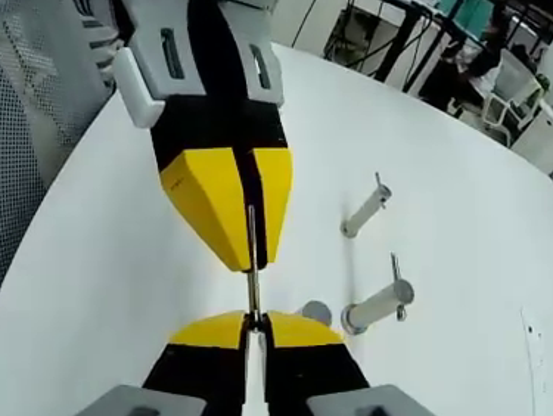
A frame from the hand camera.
| the thin cotter pin near (x=252, y=273) range from camera | 11.8 centimeters |
| measured depth of pixel (x=252, y=165) | 12.1 centimeters |
| camera depth of pixel (x=254, y=217) | 11.4 centimeters |
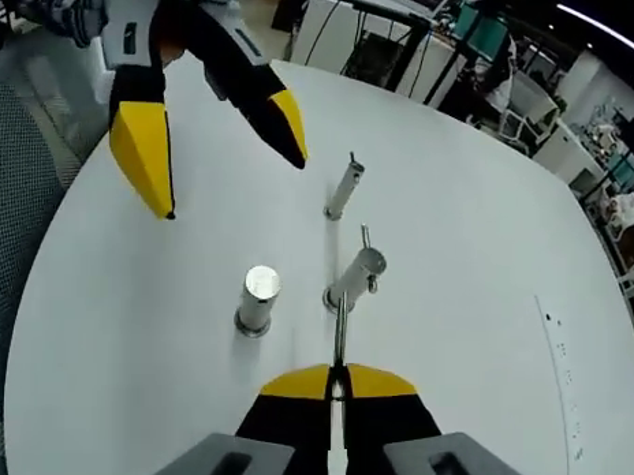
| pixel (x=362, y=71) range from camera | 212.6 centimeters |
| measured depth of pixel (x=256, y=251) | 22.9 centimeters |
| camera depth of pixel (x=500, y=386) | 21.6 centimeters |
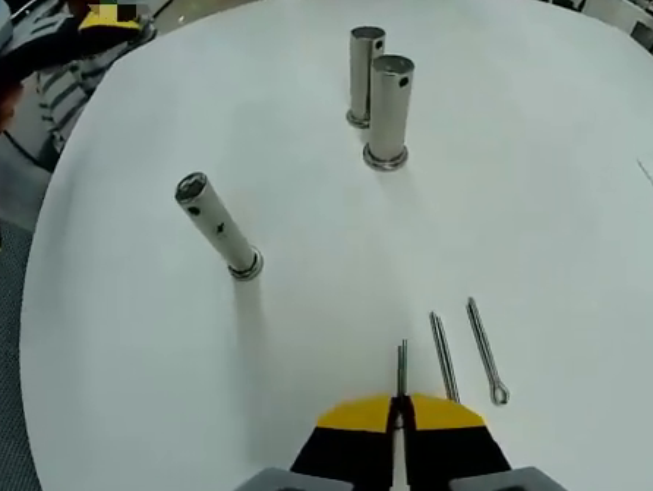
| the single pin near (x=220, y=227) range from camera | 11.6 centimeters |
| measured depth of pixel (x=167, y=392) | 12.8 centimeters |
| camera depth of pixel (x=615, y=178) | 15.7 centimeters |
